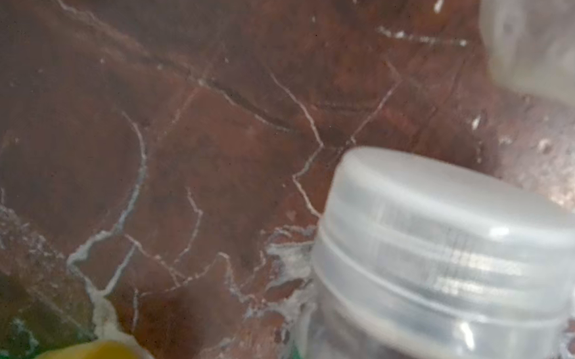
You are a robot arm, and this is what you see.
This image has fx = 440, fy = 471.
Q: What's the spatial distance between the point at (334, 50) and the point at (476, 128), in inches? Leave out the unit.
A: 1.3
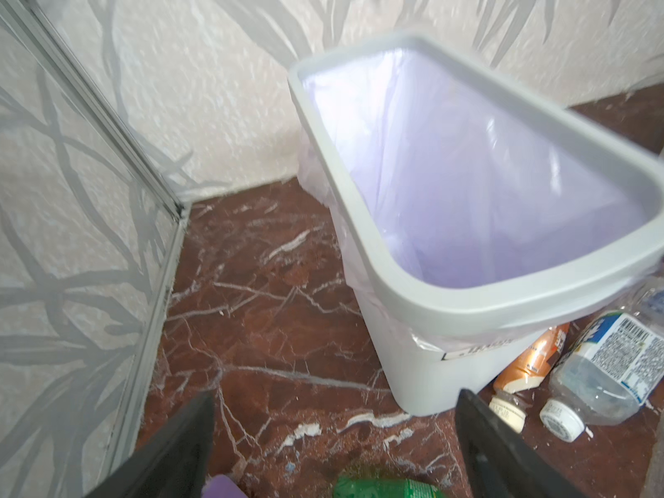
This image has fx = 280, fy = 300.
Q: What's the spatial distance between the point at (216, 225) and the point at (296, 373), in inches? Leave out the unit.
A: 13.4
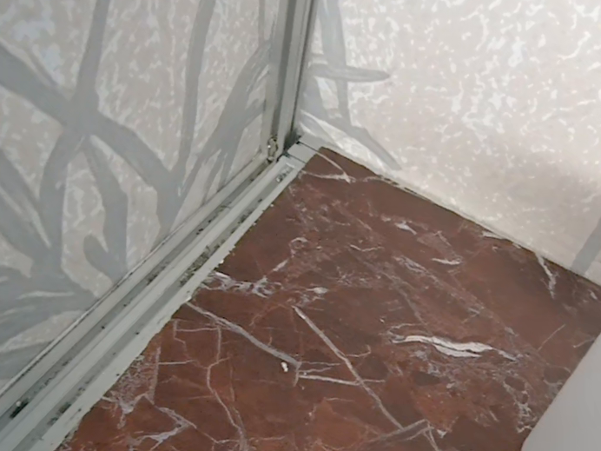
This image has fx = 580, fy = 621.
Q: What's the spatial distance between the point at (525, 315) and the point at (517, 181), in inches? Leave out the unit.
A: 6.2
